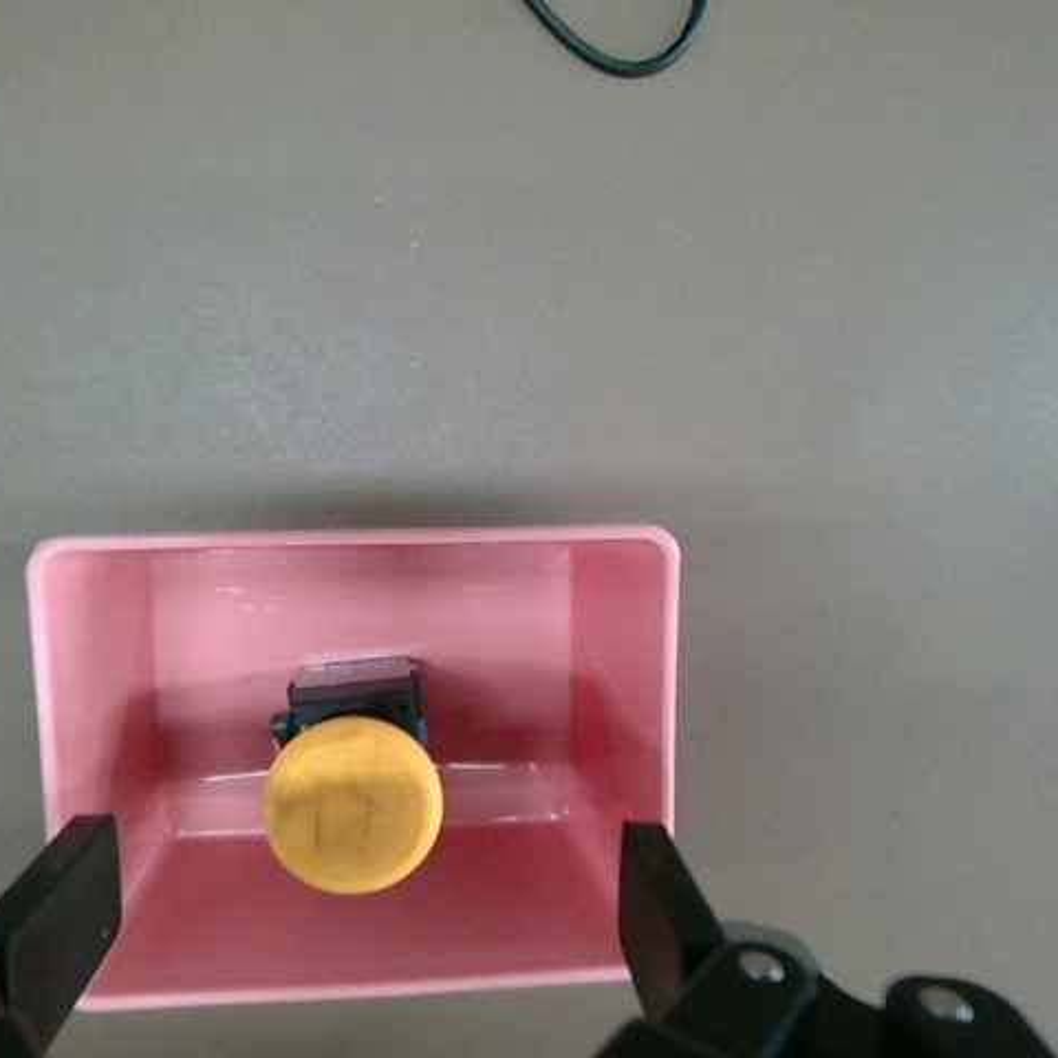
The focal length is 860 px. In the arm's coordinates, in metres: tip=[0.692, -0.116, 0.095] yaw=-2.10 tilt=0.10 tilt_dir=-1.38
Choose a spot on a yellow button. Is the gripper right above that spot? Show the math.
Yellow button: at (355, 801)
Going straight down, the gripper lands at: (375, 806)
Gap right in the picture ≈ -0.004 m
Gap up in the picture ≈ 0.001 m
Picture right, in the arm's axes = (cos(yaw), sin(yaw)) = (cos(-2.10), sin(-2.10)) = (-0.505, -0.863)
Picture up, in the arm's axes = (-sin(yaw), cos(yaw)) = (0.863, -0.505)
Move = gap right × picture right + gap up × picture up = -0.004 × (-0.505, -0.863) + 0.001 × (0.863, -0.505) = (0.003, 0.003) m
Goal = tip + move = (0.692, -0.116) + (0.003, 0.003) = (0.695, -0.113) m
Length of the move = √(0.003² + 0.003²) = 0.004 m
Lined up (within 0.02 m)? 0.004 < 0.02, so yes
